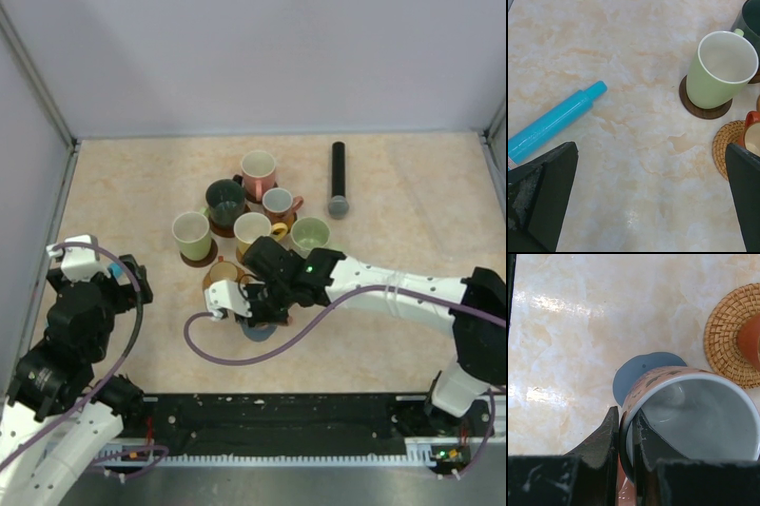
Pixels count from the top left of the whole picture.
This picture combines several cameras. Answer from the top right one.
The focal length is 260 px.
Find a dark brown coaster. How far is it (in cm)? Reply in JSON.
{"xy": [688, 104], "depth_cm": 41.2}
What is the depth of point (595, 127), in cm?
38.8
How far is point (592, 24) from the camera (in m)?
0.459
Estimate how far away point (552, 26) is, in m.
0.449
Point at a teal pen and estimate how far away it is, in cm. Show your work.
Location: (532, 135)
Edges: (522, 129), (535, 150)
Apparent size = sqrt((535 - 522)**2 + (150 - 129)**2) = 25 px
True size ~ 3.2 cm
Distance = focal length * true size / apparent size = 260 * 3.2 / 25 = 33.3 cm
